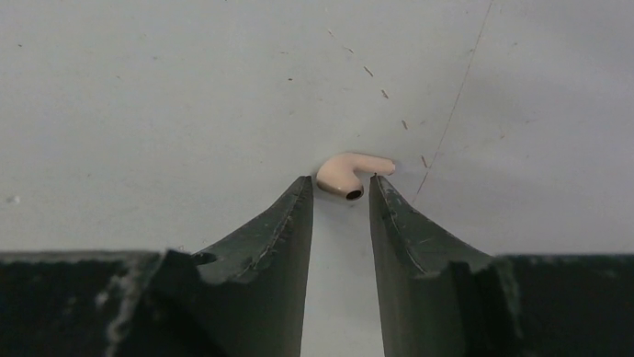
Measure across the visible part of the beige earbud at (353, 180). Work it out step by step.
True size ~ 1.8 cm
Endpoints: (350, 199), (358, 154)
Size in pixels = sqrt((358 - 350)**2 + (199 - 154)**2) = 46 px
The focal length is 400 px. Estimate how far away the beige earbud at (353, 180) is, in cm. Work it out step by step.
Distance from the camera = focal length * true size / size in pixels = 400 * 1.8 / 46 = 15.7 cm
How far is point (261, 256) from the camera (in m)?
0.07
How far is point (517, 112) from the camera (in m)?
0.17
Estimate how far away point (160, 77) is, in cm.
12.5
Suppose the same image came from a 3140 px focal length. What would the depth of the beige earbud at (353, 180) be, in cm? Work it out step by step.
Distance from the camera = focal length * true size / size in pixels = 3140 * 1.8 / 46 = 122.9 cm
